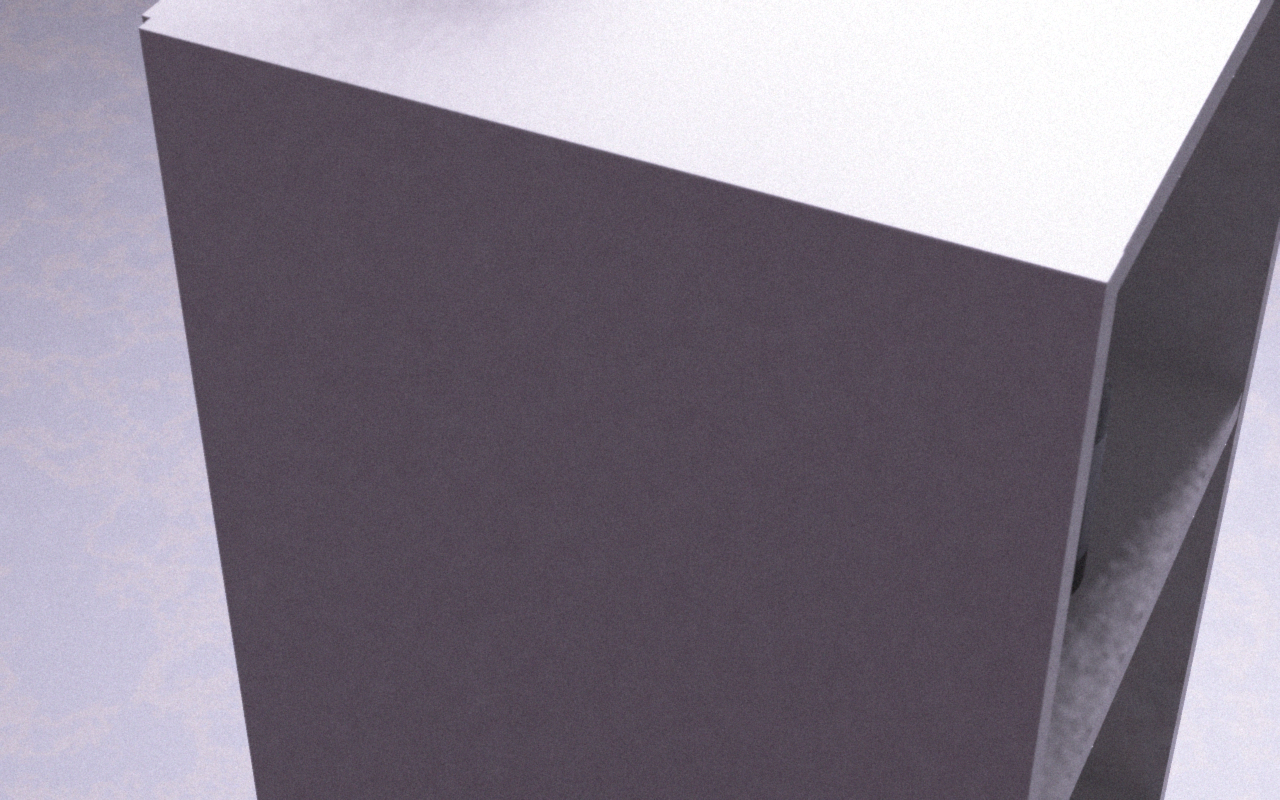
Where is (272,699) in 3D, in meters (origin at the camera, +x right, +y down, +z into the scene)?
(-0.116, 0.095, 0.751)

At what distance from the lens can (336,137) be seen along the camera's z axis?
59.6 centimetres

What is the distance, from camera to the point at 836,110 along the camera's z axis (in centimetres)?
57.4

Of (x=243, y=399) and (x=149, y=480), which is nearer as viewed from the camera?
(x=243, y=399)

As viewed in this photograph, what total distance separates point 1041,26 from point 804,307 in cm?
10.7

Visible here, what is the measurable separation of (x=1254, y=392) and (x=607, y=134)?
1.068 m

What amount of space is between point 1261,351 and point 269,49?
43.78 inches

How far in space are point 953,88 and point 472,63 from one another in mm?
119

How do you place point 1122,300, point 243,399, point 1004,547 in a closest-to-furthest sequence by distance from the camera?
point 1004,547 → point 243,399 → point 1122,300

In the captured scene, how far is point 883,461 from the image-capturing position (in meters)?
0.578

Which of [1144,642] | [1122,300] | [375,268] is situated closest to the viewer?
[375,268]

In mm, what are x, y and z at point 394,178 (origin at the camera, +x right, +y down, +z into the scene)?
(-62, -56, 595)

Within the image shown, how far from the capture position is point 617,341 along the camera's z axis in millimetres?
594

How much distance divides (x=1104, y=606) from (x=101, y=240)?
1.086 metres

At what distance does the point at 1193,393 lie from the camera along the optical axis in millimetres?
836

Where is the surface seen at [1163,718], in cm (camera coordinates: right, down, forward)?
(20.8, 12.7, 94.5)

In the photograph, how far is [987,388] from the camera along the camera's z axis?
551 millimetres

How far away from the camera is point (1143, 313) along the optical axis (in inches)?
32.90

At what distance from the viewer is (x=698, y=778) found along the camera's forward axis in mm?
680

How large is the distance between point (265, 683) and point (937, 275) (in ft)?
0.996

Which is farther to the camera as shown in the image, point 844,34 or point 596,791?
point 596,791

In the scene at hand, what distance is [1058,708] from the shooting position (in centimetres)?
71.8

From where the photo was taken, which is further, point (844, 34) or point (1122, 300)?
point (1122, 300)
